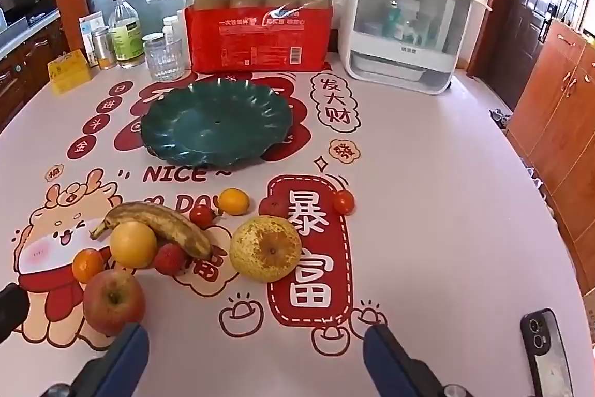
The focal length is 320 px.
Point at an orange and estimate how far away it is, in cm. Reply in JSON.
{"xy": [233, 201], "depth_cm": 36.8}
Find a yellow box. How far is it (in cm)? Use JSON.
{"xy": [69, 70], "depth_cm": 58.8}
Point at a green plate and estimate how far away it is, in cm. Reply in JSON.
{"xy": [221, 121], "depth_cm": 48.5}
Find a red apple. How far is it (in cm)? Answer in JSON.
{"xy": [112, 299], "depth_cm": 26.9}
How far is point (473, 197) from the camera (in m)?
0.411
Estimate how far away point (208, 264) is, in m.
0.348
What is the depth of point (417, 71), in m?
0.546
